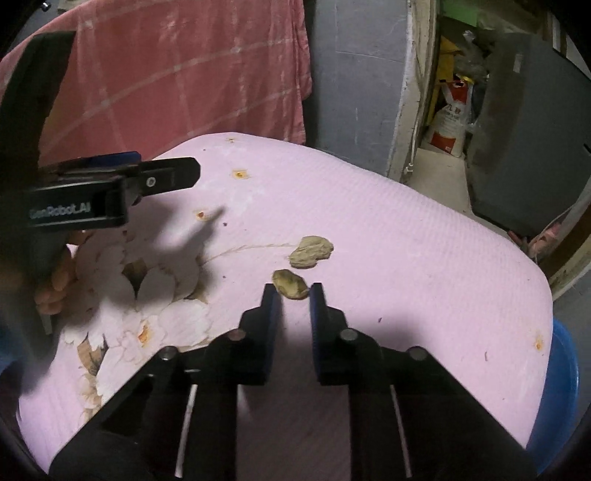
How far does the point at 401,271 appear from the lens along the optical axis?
12.6 cm

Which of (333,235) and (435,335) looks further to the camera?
(333,235)

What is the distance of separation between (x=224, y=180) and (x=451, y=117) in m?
1.373

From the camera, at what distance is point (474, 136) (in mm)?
861

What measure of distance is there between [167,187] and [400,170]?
580mm

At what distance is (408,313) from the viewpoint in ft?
0.356

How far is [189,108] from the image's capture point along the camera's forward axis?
258 millimetres

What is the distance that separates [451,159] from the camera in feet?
3.413

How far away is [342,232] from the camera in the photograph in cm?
14.9

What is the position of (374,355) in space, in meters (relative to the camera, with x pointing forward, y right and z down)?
(0.066, 0.028, 0.041)

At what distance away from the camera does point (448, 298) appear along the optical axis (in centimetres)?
10.8

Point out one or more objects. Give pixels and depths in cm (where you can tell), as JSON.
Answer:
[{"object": "blue tub", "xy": [565, 370]}, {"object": "larger scrap", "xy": [310, 252], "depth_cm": 13.8}, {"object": "pink flowered cloth", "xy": [406, 259], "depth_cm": 13.1}, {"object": "white sack", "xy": [451, 126], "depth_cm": 96.3}]

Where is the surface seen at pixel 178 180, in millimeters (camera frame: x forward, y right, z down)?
(116, -65, -31)

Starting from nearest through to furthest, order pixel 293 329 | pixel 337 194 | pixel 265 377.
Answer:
pixel 265 377
pixel 293 329
pixel 337 194

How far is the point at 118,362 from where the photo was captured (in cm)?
8.9

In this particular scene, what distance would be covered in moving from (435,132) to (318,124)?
0.983m

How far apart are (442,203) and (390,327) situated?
0.976m

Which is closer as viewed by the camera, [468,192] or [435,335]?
[435,335]
